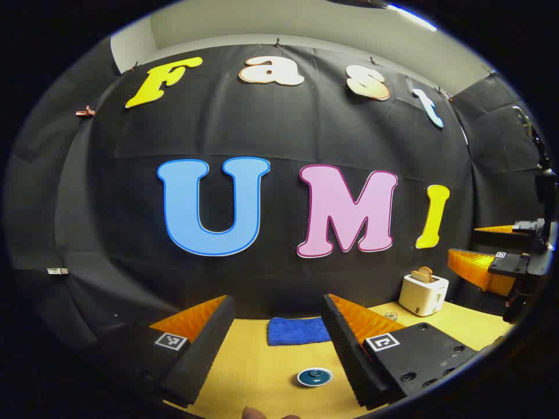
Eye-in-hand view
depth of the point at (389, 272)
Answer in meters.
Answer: 0.571 m
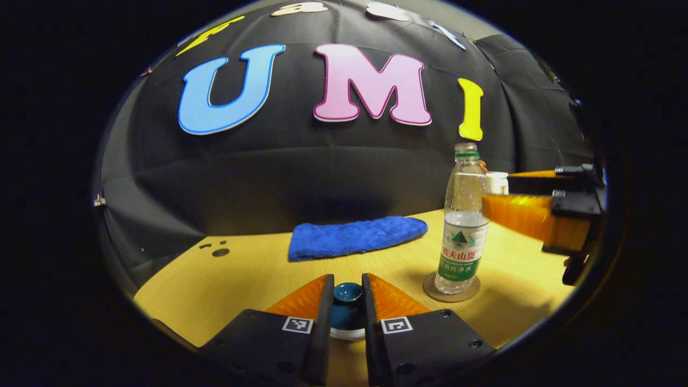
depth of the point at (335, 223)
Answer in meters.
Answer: 0.486 m
